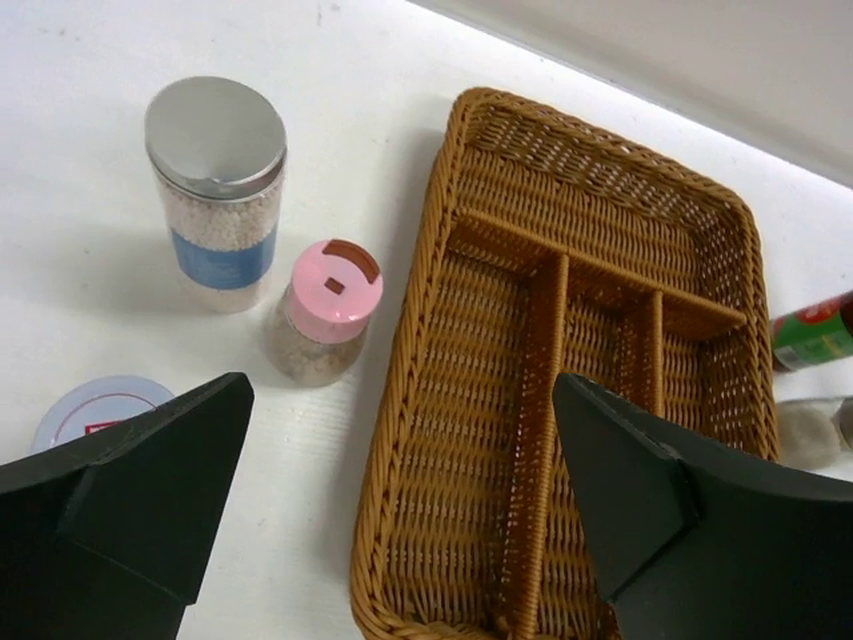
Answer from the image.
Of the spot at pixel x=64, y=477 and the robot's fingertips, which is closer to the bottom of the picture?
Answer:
the spot at pixel x=64, y=477
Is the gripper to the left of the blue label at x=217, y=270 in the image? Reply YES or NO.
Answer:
NO
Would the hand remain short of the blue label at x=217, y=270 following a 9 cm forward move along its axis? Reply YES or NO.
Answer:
YES
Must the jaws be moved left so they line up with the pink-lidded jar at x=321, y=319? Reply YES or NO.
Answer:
YES
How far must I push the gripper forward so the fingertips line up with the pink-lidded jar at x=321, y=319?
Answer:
0.085 m
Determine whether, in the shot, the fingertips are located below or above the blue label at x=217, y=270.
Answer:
below
